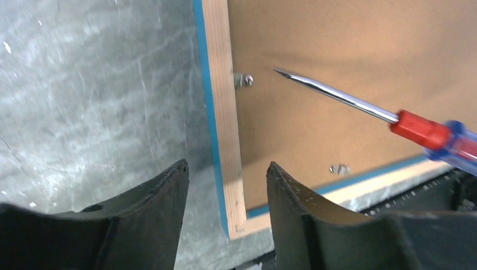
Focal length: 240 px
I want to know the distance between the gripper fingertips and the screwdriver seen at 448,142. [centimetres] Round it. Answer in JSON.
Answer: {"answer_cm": 12}
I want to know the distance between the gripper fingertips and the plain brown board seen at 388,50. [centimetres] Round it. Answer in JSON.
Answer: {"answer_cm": 17}
